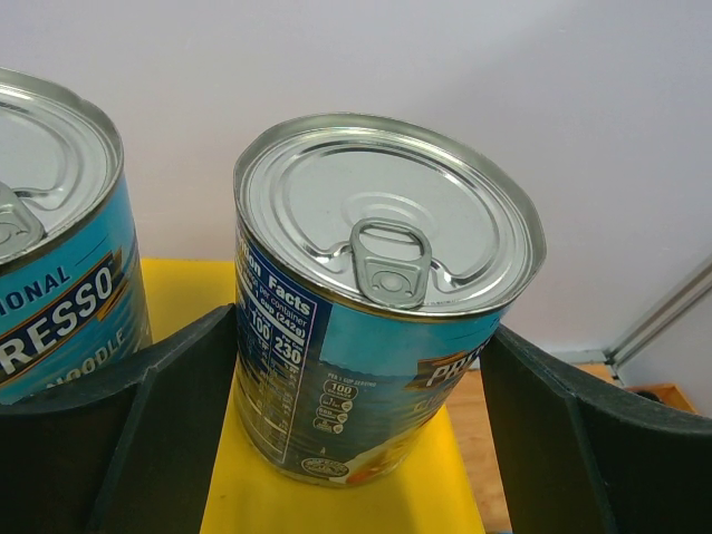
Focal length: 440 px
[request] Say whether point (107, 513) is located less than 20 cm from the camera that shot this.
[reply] yes
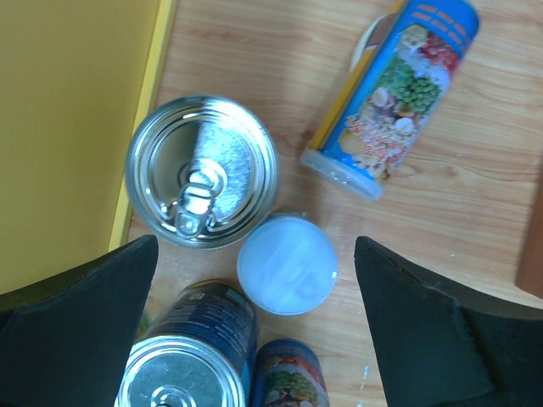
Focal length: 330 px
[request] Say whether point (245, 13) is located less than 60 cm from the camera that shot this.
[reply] yes
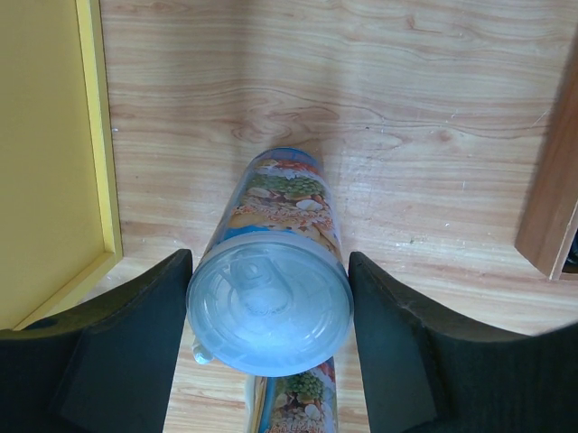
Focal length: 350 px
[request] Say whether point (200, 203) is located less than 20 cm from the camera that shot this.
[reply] no
